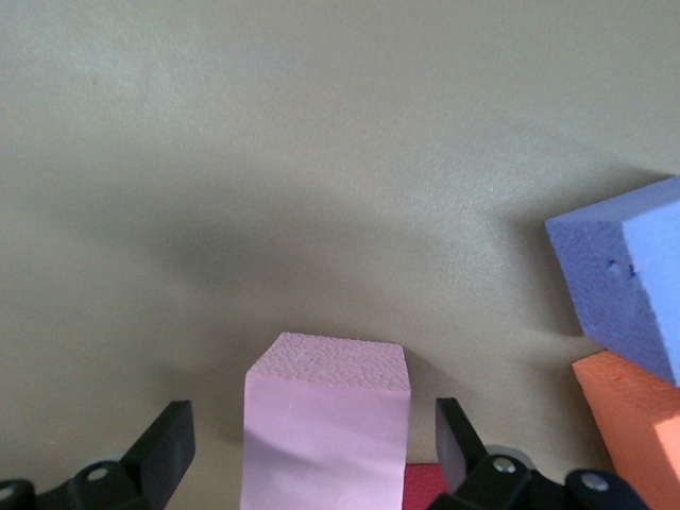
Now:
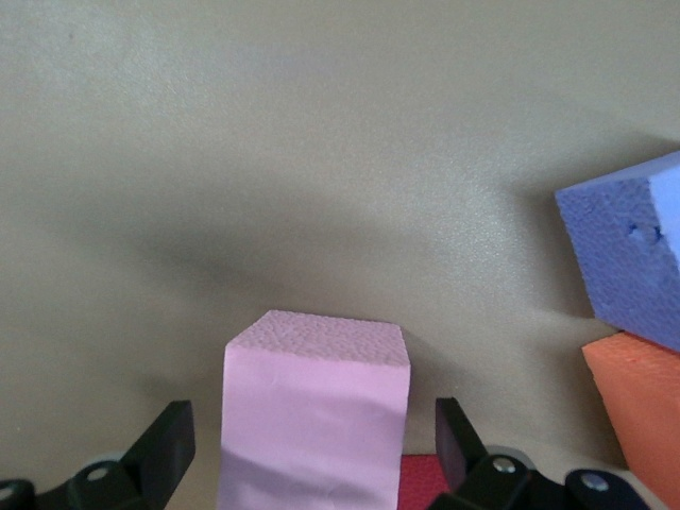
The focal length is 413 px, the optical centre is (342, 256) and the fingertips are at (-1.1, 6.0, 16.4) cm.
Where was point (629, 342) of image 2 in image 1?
[614, 360]
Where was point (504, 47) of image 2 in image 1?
[495, 86]
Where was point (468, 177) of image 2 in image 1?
[463, 208]
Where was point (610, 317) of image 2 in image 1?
[596, 337]
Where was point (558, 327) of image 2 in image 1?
[550, 345]
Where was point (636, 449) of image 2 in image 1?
[622, 460]
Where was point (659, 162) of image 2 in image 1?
[637, 197]
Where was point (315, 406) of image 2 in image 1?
[327, 427]
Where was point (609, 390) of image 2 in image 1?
[596, 404]
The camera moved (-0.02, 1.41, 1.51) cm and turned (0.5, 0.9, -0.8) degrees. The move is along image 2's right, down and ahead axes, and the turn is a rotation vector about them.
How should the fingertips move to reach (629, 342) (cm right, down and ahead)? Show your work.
Match in image 1: (614, 360)
Lens distortion: small
Corrected for the turn = (614, 360) rotated by (-0.5, -0.9, 0.8) degrees = (604, 366)
Parallax in x = 604 - 629 = -25 px
Pixels from centre = 604 - 342 = 262 px
Depth = (focal length · move right - pixels from centre · move ahead) / parallax = (413 · (-0.02) - 262 · 1.51) / (-25) = (-8.26 - 395.62) / (-25) = -403.88 / (-25) = 16.2 cm
Right of the camera = (x - centre x) · depth / focal length = (629 - 342) · 16.2 / 413 = 11.3 cm
Down from the camera = (y - centre y) · depth / focal length = (342 - 256) · 16.2 / 413 = 3.4 cm
From the fingertips = (right, down, depth) - fingertips = (11.3, 3.4, 16.2) - (-1.1, 6.0, 16.4) = (12.4, -2.6, -0.2) cm
Would the fingertips close on that exact spot? no
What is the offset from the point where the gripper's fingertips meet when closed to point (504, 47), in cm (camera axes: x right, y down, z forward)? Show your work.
Match in image 1: (495, 86)
Lens distortion: small
Corrected for the turn = (495, 86) rotated by (-0.5, -0.9, 0.8) degrees = (489, 93)
Parallax in y = 93 - 47 = 46 px
Pixels from centre = 93 - 256 = -163 px
Depth = (focal length · move down - pixels from centre · move ahead) / parallax = (413 · 1.41 - (-163) · 1.51) / 46 = (582.33 - (-246.13)) / 46 = 828.46 / 46 = 18.0 cm
Right of the camera = (x - centre x) · depth / focal length = (504 - 342) · 18.0 / 413 = 7.1 cm
Down from the camera = (y - centre y) · depth / focal length = (47 - 256) · 18.0 / 413 = -9.1 cm
From the fingertips = (right, down, depth) - fingertips = (7.1, -9.1, 18.0) - (-1.1, 6.0, 16.4) = (8.2, -15.1, 1.6) cm
Would the fingertips close on that exact spot? no
